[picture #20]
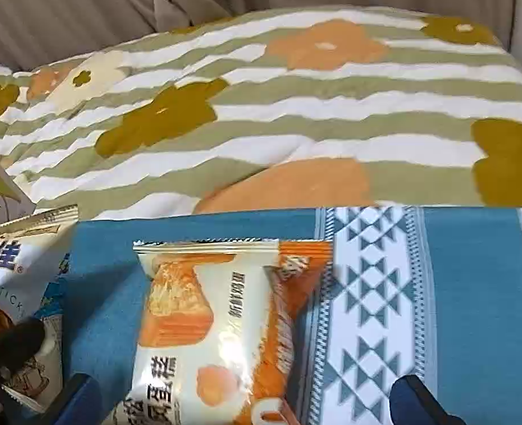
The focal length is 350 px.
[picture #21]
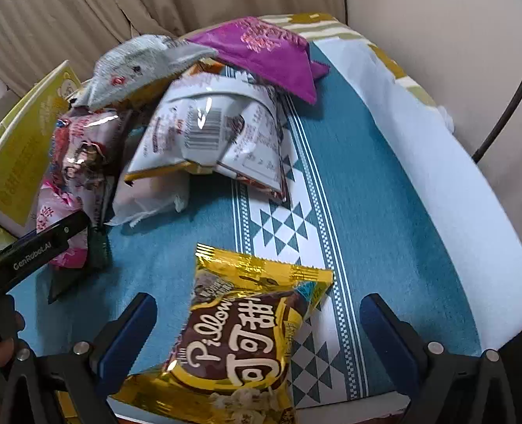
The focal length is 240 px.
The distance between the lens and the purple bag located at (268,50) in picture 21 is 18.0 cm.
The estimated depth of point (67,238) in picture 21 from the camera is 14.6 cm.
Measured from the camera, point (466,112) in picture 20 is 53.1 cm away.
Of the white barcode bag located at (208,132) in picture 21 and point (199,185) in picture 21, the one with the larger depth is point (199,185) in picture 21.
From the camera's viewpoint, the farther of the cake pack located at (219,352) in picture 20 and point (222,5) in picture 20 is point (222,5) in picture 20.
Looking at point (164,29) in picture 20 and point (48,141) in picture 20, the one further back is point (164,29) in picture 20.
